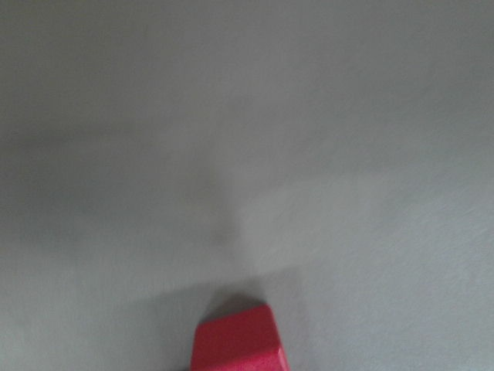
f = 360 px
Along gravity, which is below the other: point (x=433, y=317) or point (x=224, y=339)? The one that's lower is point (x=433, y=317).
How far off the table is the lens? The camera is 0.217 metres above the table.
